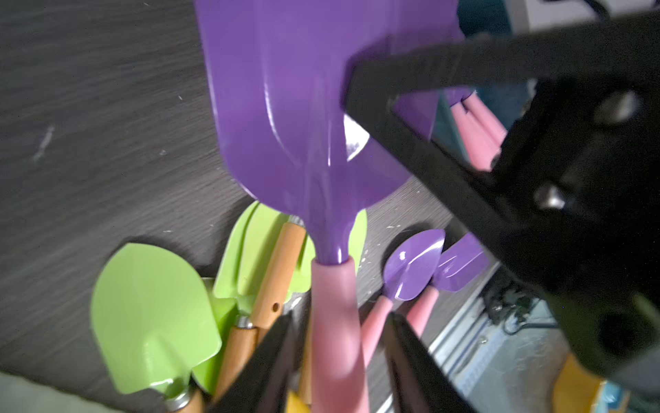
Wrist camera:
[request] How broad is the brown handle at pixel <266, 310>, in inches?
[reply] 0.8 in
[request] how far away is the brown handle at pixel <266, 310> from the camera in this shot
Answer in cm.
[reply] 17.3 cm
